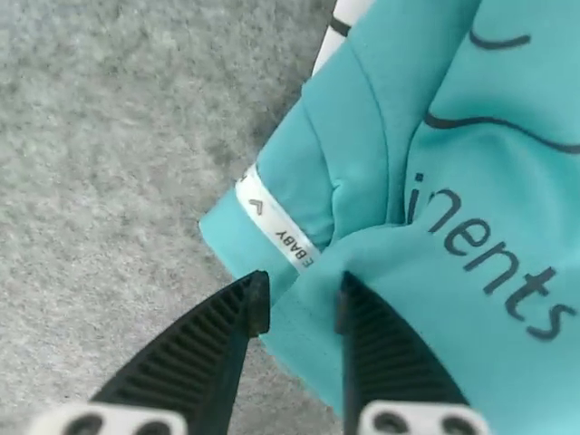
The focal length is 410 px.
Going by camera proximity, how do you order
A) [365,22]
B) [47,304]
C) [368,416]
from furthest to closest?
[47,304], [365,22], [368,416]

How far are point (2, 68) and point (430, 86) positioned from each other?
0.158 meters

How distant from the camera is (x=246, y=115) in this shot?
16.0 centimetres

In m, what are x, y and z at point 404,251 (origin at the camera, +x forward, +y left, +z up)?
(0.117, -0.030, -0.010)

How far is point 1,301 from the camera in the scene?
0.690 ft

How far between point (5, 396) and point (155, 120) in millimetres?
208

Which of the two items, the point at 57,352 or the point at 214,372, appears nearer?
the point at 214,372

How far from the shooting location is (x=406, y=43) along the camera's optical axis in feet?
0.371

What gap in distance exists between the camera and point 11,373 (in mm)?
236

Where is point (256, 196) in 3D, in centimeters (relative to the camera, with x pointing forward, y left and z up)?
(13.0, 1.4, 0.7)

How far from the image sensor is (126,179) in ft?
0.574

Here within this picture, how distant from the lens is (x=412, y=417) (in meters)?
0.075

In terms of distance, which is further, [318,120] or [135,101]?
[135,101]

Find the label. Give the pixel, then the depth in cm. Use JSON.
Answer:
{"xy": [276, 226], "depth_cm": 13.2}

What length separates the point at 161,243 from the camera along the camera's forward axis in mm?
190

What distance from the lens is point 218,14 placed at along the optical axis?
0.475ft

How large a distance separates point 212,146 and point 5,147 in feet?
0.286

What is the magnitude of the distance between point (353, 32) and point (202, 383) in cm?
10.0
